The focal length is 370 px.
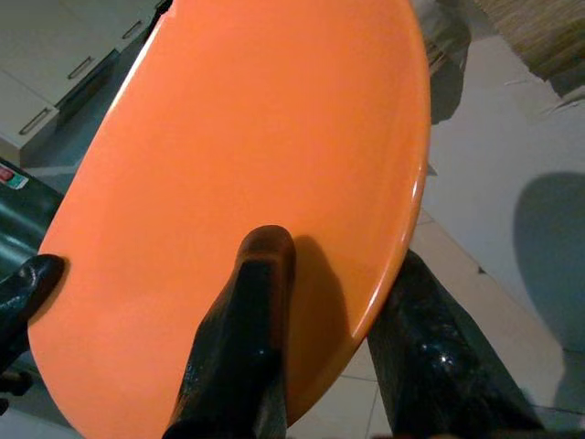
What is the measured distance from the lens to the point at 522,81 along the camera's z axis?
34.0 centimetres

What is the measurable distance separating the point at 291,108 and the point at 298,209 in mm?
40

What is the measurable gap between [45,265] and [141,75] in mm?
126

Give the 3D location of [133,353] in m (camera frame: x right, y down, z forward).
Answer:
(-0.062, 0.055, 0.144)

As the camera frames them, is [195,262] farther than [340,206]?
Yes

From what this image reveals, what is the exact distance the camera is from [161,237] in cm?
16.6

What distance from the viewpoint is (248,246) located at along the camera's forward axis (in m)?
0.088

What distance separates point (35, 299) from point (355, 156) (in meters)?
0.200

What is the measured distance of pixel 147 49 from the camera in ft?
0.715

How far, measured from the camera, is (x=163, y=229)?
0.551 ft

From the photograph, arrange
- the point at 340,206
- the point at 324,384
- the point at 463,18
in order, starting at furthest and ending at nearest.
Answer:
1. the point at 463,18
2. the point at 340,206
3. the point at 324,384

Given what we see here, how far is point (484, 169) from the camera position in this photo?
443mm

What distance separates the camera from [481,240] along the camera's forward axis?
0.561 m

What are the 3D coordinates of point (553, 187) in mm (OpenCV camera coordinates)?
(300, -29, 423)

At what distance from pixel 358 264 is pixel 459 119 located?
37.7 cm

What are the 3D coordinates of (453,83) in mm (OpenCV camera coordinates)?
(162, -130, 370)

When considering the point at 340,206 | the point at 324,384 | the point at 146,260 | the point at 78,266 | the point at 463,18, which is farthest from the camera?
the point at 463,18

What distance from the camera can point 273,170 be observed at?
0.130 meters

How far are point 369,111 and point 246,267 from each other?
57mm

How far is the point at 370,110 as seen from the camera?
10.1cm

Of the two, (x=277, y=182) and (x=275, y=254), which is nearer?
(x=275, y=254)

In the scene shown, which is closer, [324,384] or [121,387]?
[324,384]
